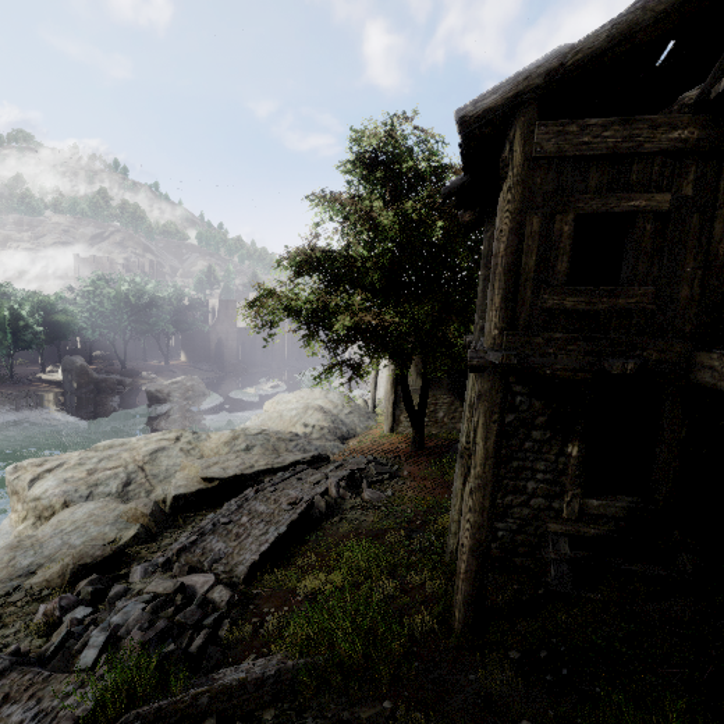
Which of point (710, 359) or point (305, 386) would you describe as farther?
point (305, 386)

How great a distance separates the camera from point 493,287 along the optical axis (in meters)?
6.06

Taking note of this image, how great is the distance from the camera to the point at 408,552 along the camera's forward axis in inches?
377

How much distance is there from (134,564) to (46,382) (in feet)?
139

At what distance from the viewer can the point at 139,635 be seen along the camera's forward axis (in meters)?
6.79

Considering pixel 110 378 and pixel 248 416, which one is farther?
pixel 110 378

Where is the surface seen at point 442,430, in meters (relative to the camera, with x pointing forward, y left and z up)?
(24.63, -4.52, -3.85)

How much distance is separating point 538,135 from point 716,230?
2.40 metres

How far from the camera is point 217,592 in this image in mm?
8410

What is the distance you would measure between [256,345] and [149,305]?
25802 mm

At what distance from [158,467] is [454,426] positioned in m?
14.9

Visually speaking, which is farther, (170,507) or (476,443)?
(170,507)

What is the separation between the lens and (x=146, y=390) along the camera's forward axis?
40.4 m

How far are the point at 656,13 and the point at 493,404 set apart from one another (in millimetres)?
4993

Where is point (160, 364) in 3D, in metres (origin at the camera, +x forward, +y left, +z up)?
(64.10, 28.42, -0.37)

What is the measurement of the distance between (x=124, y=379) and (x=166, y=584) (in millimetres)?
44269

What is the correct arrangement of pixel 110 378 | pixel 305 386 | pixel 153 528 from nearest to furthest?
1. pixel 153 528
2. pixel 110 378
3. pixel 305 386

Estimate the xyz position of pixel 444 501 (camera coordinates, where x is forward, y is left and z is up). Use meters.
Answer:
(12.70, -2.41, -4.03)

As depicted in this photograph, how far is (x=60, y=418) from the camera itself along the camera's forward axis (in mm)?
35672

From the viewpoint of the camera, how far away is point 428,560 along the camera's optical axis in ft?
29.7

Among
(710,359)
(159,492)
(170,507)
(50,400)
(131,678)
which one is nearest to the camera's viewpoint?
(710,359)

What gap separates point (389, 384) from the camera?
25166 millimetres

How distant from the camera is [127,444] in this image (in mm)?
17466
